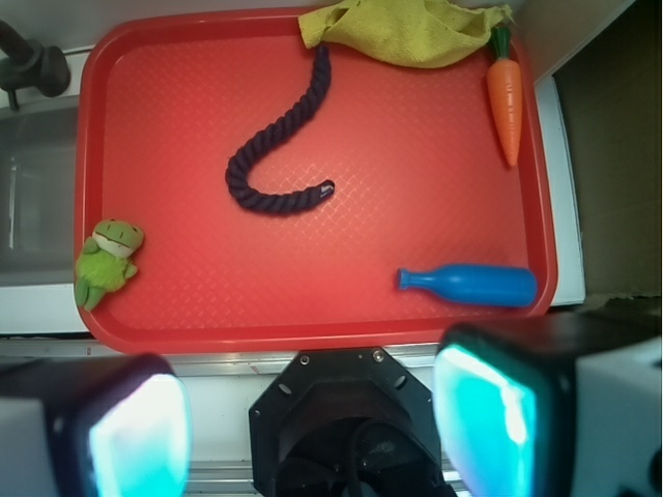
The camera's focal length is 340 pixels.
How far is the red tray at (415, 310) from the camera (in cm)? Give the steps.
Actual span: about 42.3 cm
Opposite edges: (76, 191), (543, 164)
Span in pixels = sqrt((543 - 76)^2 + (191 - 164)^2) = 468 px
Distance = focal length * actual span / span in pixels = 340 * 42.3 / 468 = 30.7 cm
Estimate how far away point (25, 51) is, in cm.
27.9
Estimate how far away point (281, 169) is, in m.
0.30
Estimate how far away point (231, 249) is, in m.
0.30
